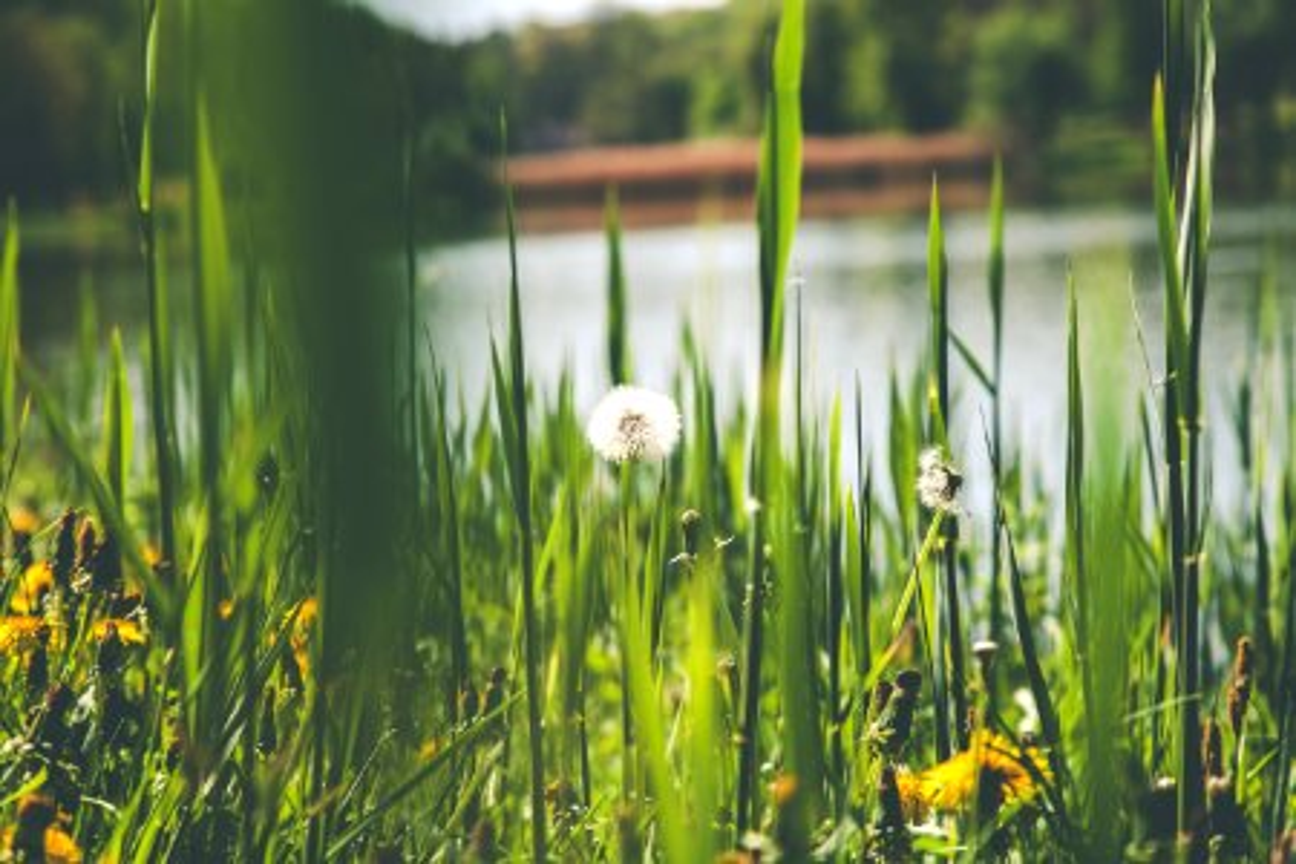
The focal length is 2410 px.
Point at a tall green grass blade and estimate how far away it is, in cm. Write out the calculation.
Location: (617, 295)
Opposite edges: (612, 188), (620, 381)
Apparent size = √((620 − 612)² + (381 − 188)²) = 193 px
True size ≈ 10.8 cm
Distance from the camera = focal length × true size ÷ apparent size = 2410 × 10.8 ÷ 193 = 134.9 cm
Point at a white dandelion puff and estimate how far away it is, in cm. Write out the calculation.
Location: (635, 424)
Opposite edges: (586, 430), (678, 421)
Apparent size = √((678 − 586)² + (430 − 421)²) = 92 px
True size ≈ 3.8 cm
Distance from the camera = focal length × true size ÷ apparent size = 2410 × 3.8 ÷ 92 = 99.5 cm
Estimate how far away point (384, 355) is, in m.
0.53
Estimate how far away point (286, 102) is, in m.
0.52
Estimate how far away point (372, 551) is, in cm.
54.6
